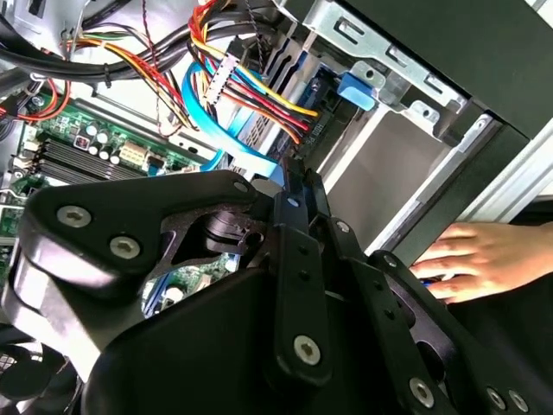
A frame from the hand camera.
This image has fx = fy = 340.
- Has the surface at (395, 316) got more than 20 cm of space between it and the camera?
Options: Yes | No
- No
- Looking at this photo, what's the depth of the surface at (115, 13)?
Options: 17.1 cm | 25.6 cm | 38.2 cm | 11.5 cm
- 25.6 cm
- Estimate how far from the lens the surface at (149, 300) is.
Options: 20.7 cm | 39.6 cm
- 39.6 cm
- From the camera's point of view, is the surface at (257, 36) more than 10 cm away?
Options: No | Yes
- Yes
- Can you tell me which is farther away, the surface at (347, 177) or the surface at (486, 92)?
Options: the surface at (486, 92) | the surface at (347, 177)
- the surface at (347, 177)
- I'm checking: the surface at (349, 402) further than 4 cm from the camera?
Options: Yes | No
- Yes
